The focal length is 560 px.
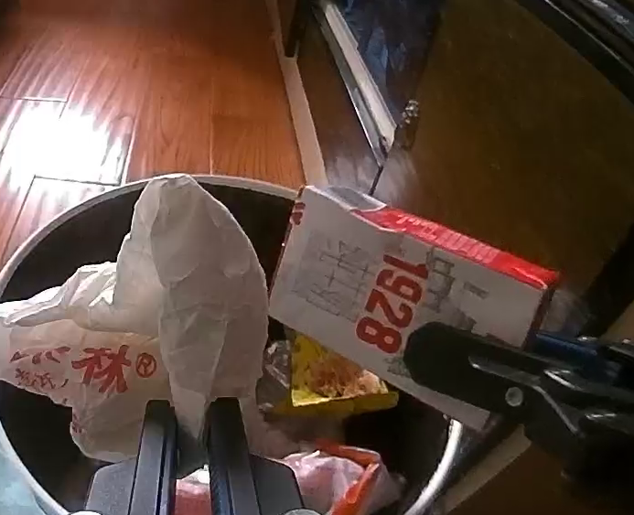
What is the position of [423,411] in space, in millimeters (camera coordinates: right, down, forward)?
(50, 68, 246)

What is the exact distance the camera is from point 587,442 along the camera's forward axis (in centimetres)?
10.0

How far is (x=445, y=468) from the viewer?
199 mm

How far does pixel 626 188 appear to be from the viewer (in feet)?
0.97

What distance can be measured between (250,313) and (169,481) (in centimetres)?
4.1

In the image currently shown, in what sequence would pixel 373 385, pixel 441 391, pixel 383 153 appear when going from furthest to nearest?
pixel 383 153 > pixel 373 385 > pixel 441 391

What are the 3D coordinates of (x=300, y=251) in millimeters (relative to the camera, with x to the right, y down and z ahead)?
(-5, -2, 179)

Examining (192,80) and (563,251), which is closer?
(563,251)

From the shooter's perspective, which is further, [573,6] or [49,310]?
[573,6]

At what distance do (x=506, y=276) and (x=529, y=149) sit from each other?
11.00 inches

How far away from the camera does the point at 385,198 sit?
2.128 ft

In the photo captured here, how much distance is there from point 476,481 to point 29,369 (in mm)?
413

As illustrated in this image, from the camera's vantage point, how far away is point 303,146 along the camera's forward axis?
116.9 centimetres

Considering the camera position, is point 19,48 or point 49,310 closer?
point 49,310

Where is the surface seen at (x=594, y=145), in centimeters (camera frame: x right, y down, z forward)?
(17.9, -7.0, 32.4)

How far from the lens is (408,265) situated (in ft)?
0.54

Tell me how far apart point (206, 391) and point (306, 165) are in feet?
3.37

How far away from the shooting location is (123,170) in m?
1.02

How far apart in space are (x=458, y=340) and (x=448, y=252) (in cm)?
2.5

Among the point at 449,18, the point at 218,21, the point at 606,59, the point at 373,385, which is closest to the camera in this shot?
the point at 373,385

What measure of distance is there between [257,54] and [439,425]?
1471mm

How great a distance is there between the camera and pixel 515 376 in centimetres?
13.7

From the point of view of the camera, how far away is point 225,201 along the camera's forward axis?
290mm
